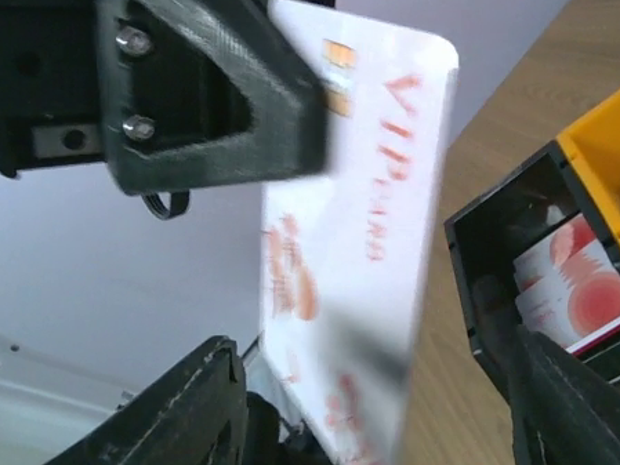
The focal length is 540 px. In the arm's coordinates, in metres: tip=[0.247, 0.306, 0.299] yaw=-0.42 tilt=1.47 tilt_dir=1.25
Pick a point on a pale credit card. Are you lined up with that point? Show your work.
Pale credit card: at (347, 233)
Where the gripper would land if lowered vertically: (377, 362)
Offset right in the image ≈ 0.011 m (measured parallel to the ground, though from here the point appears left of the landing spot)
Offset up in the image ≈ 0.010 m
Image right, in the arm's axes = (cos(yaw), sin(yaw)) = (cos(-0.42), sin(-0.42)) = (0.913, -0.408)
Image up, in the arm's axes = (-sin(yaw), cos(yaw)) = (0.408, 0.913)
Move = offset right · image right + offset up · image up = 0.011 · (0.913, -0.408) + 0.010 · (0.408, 0.913) = (0.014, 0.005) m
Target = tip + move = (0.247, 0.306) + (0.014, 0.005) = (0.261, 0.311) m
Length of the move = √(0.014² + 0.005²) = 0.015 m
Lined up (within 0.02 m)? 0.015 < 0.02, so yes
